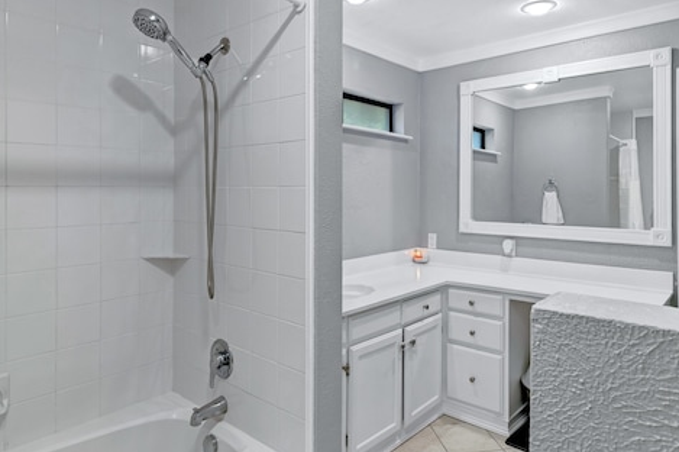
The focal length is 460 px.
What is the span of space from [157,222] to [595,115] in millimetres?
2605

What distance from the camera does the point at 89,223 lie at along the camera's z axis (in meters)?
1.89

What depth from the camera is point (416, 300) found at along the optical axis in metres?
2.58

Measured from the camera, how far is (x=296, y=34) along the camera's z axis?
155 cm

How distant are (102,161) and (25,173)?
0.28m

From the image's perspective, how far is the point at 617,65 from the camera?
2.63 metres

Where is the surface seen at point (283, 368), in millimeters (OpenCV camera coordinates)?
(-198, 504, 1659)

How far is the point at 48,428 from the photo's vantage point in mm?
1814

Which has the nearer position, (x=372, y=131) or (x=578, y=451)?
(x=578, y=451)

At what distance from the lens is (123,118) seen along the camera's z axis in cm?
197

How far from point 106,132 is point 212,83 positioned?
511 millimetres

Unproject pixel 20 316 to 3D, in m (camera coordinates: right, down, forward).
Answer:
(-1.16, 0.33, 1.73)

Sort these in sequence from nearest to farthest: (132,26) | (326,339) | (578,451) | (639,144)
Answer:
(578,451) → (326,339) → (132,26) → (639,144)

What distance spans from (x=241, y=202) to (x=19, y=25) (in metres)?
1.01

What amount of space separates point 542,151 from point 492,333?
1284 mm

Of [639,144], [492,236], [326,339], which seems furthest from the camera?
[492,236]

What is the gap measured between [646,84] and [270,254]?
240 cm

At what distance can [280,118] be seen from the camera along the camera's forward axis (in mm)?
1620

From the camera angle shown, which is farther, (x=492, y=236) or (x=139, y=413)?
(x=492, y=236)

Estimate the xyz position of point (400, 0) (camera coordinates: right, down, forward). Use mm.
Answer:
(337, -1242, 2450)

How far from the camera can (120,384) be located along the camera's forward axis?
2.01 meters

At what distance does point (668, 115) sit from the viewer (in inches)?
97.0

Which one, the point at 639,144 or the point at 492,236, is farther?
the point at 492,236
